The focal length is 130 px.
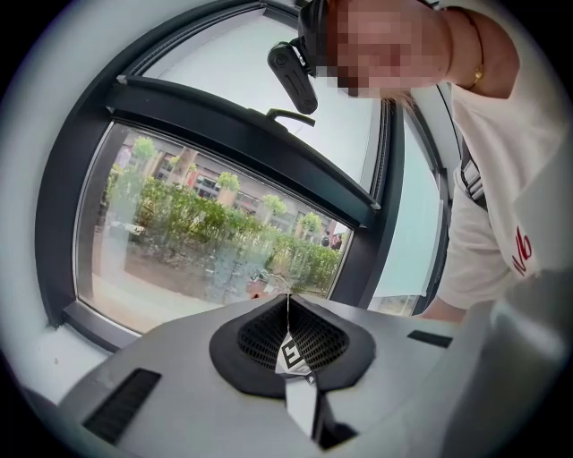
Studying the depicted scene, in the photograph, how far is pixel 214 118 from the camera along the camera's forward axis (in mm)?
223

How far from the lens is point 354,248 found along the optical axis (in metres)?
0.476

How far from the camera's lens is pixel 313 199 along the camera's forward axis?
0.396m

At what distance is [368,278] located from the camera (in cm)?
39.6

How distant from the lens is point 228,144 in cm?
24.7

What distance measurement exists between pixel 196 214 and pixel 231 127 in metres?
0.243

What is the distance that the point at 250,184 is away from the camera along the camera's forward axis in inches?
14.27

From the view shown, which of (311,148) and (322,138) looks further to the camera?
(322,138)

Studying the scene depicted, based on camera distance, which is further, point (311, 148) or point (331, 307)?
point (311, 148)

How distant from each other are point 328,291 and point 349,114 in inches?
28.88

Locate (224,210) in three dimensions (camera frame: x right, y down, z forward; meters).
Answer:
(-0.176, -0.045, 0.359)

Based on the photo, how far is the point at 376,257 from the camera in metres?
0.397

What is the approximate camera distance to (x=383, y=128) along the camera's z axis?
461 millimetres

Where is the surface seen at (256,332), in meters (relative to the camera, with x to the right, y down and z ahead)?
(-0.018, 0.063, 0.067)

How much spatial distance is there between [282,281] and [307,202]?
0.282 metres

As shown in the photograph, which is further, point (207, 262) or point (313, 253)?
point (313, 253)

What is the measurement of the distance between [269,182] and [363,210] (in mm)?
318
